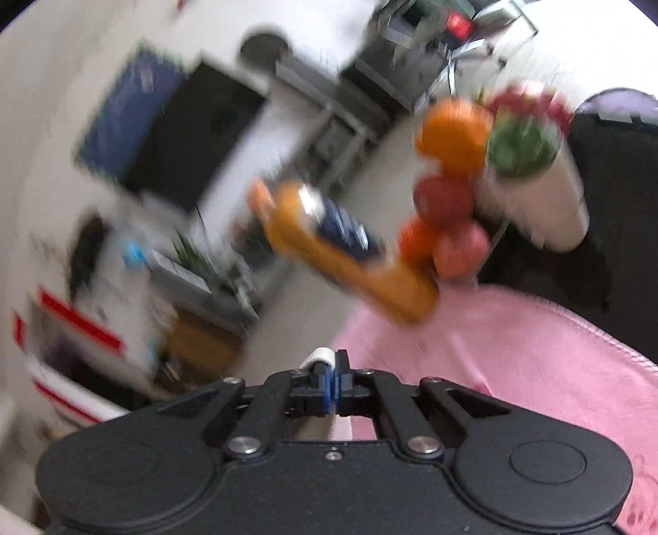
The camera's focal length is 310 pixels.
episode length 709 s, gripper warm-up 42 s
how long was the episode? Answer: The episode was 709 s long.
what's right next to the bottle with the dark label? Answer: a cluster of red and orange round fruit
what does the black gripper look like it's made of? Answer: black plastic with metal screws
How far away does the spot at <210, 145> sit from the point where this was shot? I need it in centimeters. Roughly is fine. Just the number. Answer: 192
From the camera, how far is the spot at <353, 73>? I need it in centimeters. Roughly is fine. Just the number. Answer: 175
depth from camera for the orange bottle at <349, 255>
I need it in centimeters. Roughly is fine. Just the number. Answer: 37
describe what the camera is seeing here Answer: A black gripper points at a pink surface with an orange-yellow bottle and red and orange round fruit near it, with a blurry, tilted room behind.
